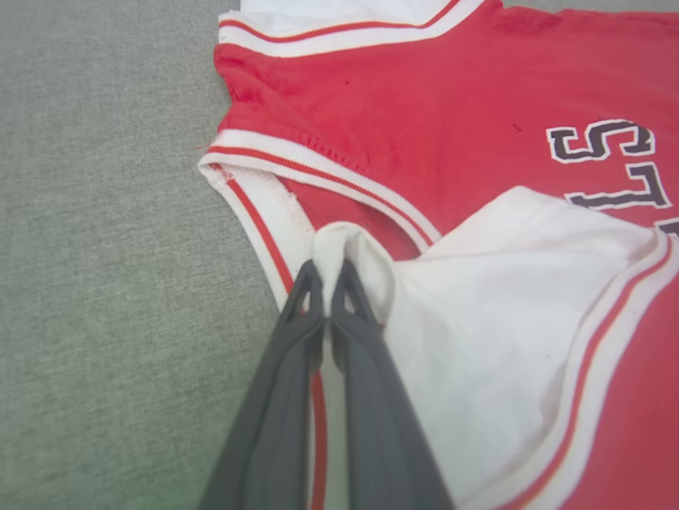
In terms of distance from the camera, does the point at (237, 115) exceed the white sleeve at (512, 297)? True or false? true
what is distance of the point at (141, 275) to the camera about 12.2 cm
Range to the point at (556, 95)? about 19.0 cm
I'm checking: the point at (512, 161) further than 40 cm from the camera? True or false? false
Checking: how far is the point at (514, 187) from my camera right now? about 15.7 cm
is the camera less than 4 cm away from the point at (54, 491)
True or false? false
